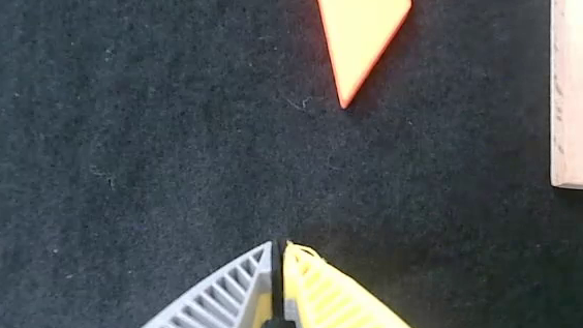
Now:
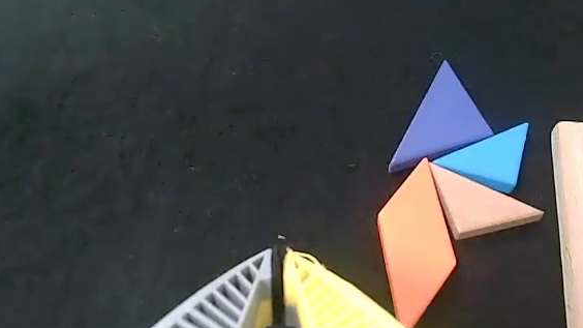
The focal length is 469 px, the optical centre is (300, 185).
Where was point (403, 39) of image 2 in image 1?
out of view
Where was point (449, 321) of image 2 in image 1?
[404, 83]
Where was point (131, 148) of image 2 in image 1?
out of view
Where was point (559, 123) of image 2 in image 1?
out of view
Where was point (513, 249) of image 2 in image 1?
out of view
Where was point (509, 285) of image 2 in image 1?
[479, 27]
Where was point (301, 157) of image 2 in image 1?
out of view
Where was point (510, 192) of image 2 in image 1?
out of view
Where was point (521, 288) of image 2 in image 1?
[494, 29]
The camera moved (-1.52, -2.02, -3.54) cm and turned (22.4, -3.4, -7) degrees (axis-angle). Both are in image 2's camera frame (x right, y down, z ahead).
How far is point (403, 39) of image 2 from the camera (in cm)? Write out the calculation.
Same point in image 1: out of view, so can't triangulate
Depth by eye ≈ 23.8 cm
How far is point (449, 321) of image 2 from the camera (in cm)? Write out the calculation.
Same point in image 1: (404, 83)
Lens distortion: small
With the camera's turn undone = (404, 83) rotated by (-22.4, 3.4, 7) degrees = (434, 284)
Shift in y = 284 - 321 = -37 px
Pixels from centre = 284 - 185 = 99 px
Depth = (focal length · move down - pixels from centre · move ahead) / shift = (469 · (-2.02) - 99 · (-3.54)) / (-37) = (-947.38 - (-350.46)) / (-37) = -596.92 / (-37) = 16.1 cm
